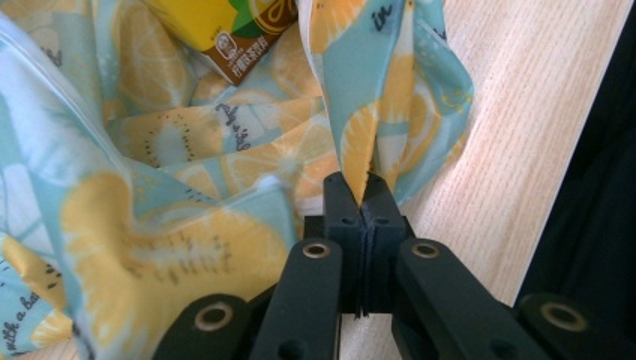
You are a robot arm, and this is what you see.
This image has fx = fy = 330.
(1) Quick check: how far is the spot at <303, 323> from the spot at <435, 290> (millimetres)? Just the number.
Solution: 25
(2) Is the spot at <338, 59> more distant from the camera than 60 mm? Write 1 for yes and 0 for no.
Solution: 1
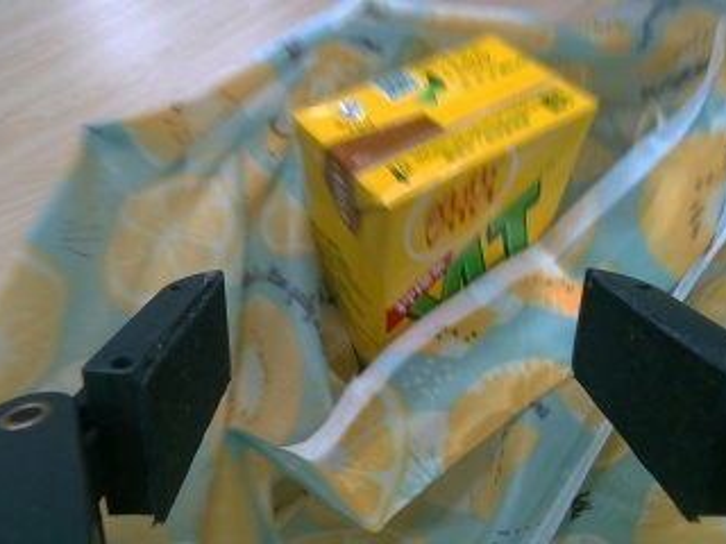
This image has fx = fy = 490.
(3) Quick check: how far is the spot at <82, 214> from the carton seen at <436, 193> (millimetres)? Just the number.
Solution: 205
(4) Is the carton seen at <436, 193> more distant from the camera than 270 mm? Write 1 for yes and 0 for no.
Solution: 0
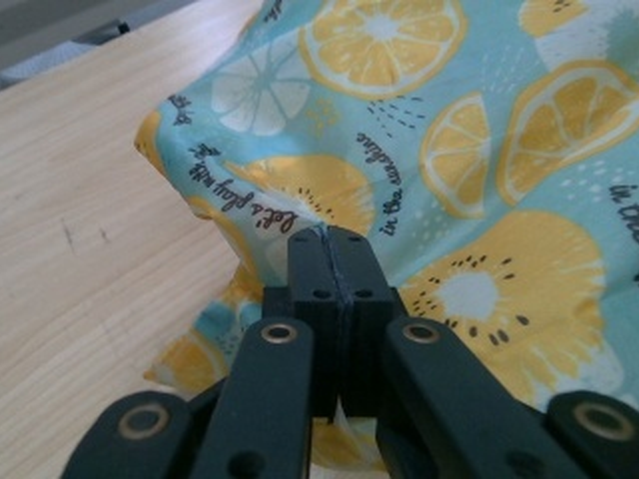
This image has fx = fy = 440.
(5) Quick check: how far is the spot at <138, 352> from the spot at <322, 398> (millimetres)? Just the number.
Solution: 157
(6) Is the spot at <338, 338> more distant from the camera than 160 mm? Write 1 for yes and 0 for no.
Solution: 0
